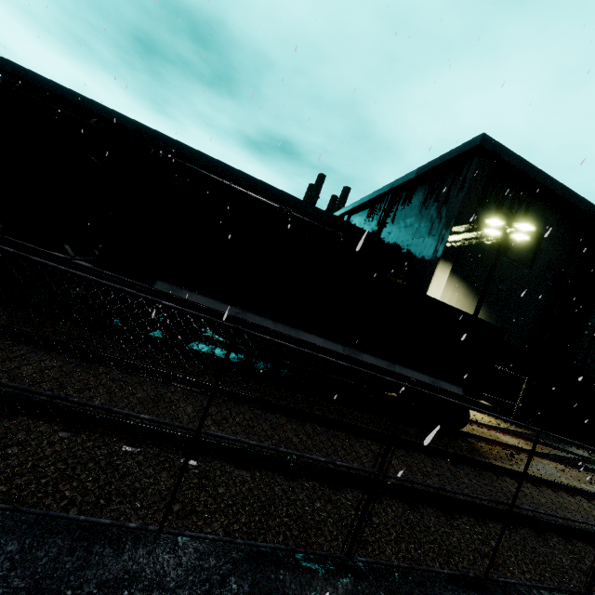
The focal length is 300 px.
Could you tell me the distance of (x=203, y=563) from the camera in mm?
2809

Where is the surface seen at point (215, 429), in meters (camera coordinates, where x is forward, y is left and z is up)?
(4.86, 1.35, -2.17)

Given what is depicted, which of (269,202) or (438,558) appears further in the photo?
(269,202)

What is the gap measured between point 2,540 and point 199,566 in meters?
1.61

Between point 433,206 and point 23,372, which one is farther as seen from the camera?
point 433,206

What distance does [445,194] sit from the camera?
68.0ft

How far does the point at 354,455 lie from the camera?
589 centimetres

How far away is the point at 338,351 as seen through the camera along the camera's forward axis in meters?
8.69

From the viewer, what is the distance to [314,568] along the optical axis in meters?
3.19

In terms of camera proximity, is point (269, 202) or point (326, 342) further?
point (269, 202)

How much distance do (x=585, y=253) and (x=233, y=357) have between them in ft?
82.8

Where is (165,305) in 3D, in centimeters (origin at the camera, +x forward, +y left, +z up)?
(264, 117, -7)

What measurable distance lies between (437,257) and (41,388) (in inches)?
754

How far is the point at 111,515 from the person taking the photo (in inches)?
112

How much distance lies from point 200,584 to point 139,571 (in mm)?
540

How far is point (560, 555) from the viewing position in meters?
5.09

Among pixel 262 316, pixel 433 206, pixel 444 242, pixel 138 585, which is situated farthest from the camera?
pixel 433 206

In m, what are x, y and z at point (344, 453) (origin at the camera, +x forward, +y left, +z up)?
(5.80, -0.92, -3.04)

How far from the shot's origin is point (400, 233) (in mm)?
24703

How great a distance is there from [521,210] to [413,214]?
6.98 m

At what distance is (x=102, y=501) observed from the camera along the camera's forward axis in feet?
9.62

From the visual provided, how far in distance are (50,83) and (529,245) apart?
3484 centimetres

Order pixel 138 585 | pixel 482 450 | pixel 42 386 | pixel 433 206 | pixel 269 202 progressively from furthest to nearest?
pixel 269 202 > pixel 433 206 > pixel 482 450 > pixel 42 386 > pixel 138 585
